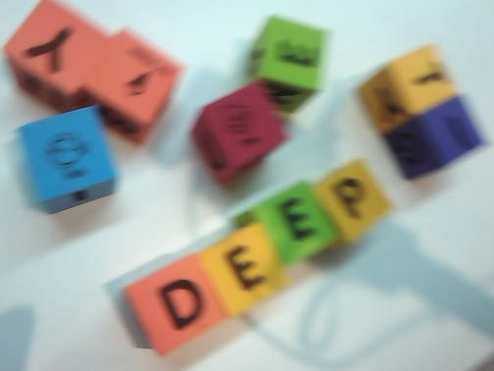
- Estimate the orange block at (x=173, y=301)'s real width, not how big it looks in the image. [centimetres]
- 5.0 centimetres.
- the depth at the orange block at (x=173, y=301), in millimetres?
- 288 millimetres.
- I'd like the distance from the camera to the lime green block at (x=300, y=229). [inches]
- 12.6 inches.
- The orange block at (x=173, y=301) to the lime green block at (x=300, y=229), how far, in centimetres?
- 10.3 centimetres.
